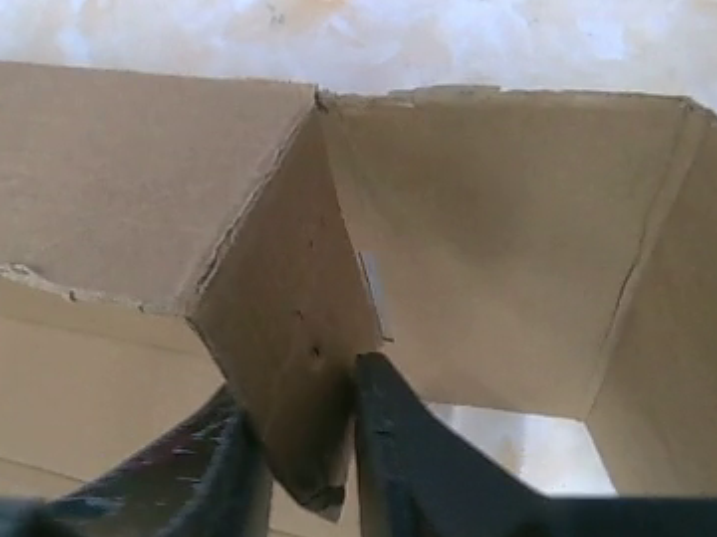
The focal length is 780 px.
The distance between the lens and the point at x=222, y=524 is 7 centimeters.
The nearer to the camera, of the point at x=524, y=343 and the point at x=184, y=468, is the point at x=184, y=468.
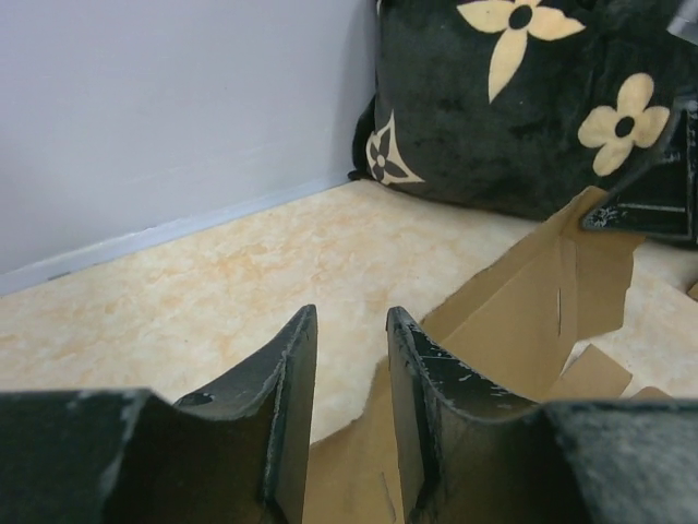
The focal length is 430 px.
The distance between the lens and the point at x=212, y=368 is 48 centimeters.
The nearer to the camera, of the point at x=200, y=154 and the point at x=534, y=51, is the point at x=534, y=51.
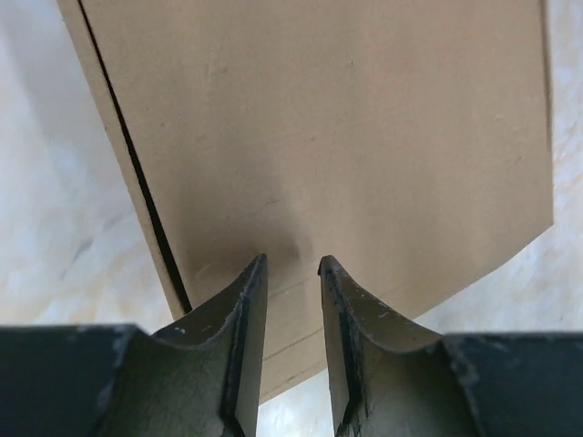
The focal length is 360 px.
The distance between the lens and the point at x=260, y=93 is 15 centimeters.
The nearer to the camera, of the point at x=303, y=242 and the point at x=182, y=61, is the point at x=182, y=61.
